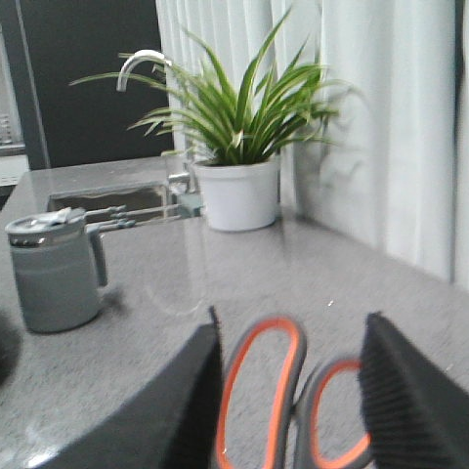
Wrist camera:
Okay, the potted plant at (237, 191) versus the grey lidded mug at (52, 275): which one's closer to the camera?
grey lidded mug
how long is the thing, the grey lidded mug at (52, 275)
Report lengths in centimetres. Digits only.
14.8
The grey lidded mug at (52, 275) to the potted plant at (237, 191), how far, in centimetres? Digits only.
42.3
